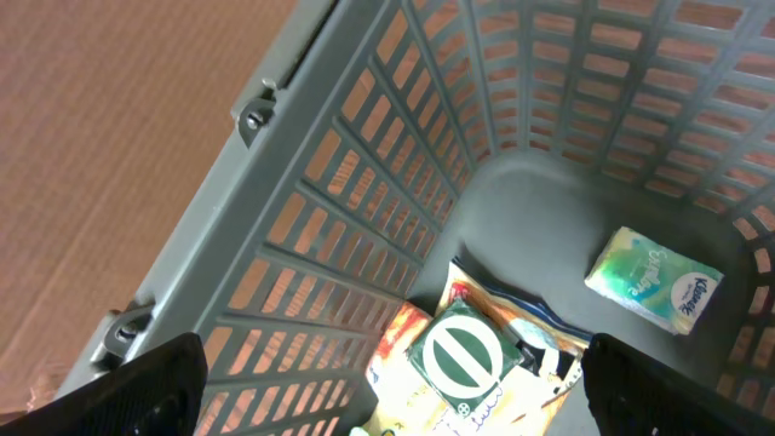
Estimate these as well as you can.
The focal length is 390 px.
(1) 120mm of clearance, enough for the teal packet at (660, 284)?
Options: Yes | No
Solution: Yes
